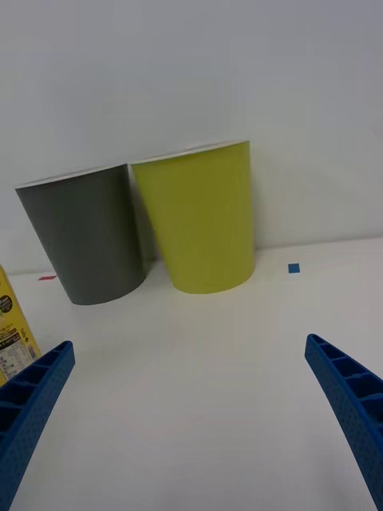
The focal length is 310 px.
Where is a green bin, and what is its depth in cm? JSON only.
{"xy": [204, 224], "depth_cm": 48.5}
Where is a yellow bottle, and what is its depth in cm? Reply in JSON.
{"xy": [13, 335], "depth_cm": 35.2}
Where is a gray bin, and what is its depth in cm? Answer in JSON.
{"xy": [88, 239], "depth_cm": 52.1}
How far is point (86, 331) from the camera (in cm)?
49.1
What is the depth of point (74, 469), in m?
0.277
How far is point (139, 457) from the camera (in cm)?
27.7
